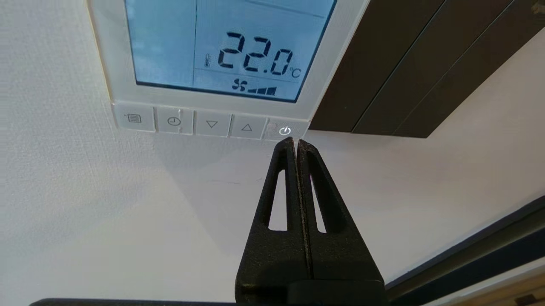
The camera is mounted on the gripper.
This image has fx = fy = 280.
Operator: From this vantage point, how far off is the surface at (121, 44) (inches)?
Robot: Close to 3.6in.
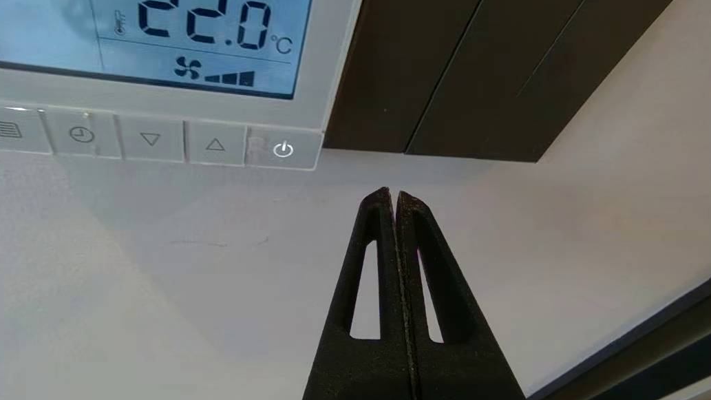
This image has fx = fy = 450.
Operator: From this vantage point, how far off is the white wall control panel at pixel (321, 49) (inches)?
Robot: Close to 4.1in.
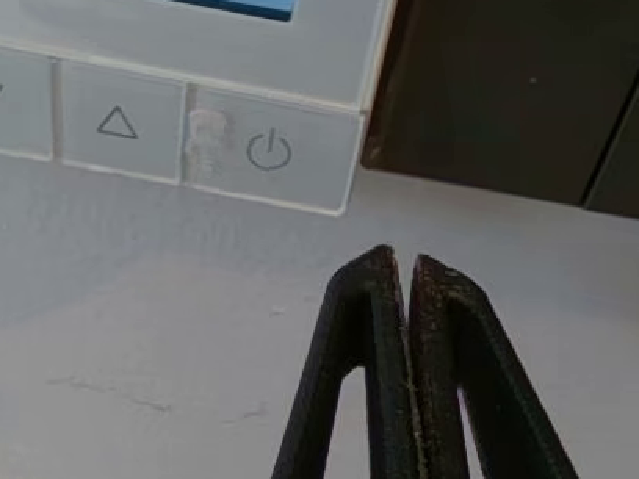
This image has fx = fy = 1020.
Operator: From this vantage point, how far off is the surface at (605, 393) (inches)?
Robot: Close to 6.6in.
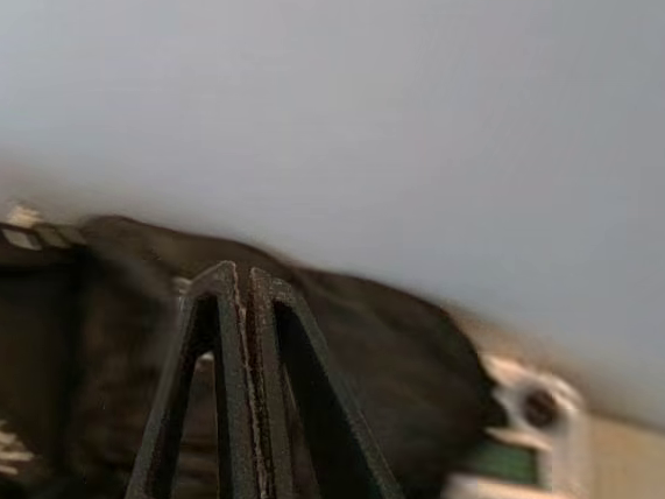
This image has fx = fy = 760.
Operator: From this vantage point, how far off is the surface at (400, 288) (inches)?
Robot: Close to 31.1in.
